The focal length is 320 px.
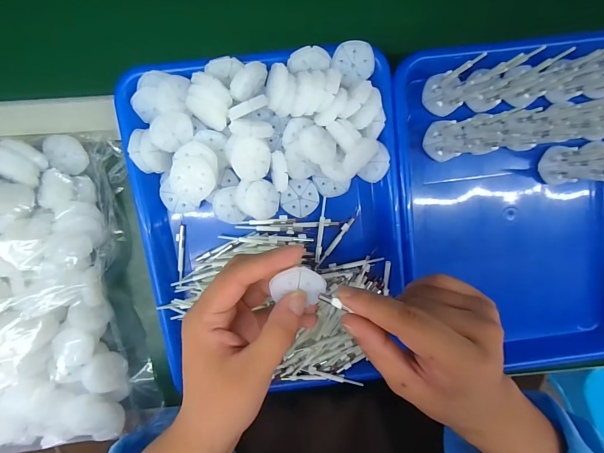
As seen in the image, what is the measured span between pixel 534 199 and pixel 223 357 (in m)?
0.35

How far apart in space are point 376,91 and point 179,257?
0.25m

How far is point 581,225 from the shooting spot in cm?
35.7

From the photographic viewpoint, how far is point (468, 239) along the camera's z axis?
351mm

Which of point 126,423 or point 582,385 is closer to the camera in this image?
point 126,423

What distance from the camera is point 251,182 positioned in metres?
0.31

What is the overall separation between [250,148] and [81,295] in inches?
8.27

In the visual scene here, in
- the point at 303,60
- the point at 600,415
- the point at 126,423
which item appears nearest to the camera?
the point at 303,60

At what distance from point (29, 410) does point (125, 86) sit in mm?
326

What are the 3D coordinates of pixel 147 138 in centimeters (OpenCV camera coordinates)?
(-13.6, -7.8, 28.3)

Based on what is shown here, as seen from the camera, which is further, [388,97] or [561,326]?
[561,326]

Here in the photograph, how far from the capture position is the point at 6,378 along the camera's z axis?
300mm

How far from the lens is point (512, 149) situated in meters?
0.32

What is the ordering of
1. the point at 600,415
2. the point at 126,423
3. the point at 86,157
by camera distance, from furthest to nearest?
the point at 600,415 > the point at 126,423 > the point at 86,157

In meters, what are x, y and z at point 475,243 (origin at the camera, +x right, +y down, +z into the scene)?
(0.189, 0.018, 0.351)

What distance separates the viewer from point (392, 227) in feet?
1.04

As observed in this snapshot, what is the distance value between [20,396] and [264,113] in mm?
361

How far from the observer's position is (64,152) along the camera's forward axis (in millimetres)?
307

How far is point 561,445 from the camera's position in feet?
0.82

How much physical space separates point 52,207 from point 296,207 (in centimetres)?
23.5

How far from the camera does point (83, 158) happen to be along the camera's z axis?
31.1 centimetres

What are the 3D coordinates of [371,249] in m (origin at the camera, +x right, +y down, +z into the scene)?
(0.075, 0.025, 0.345)
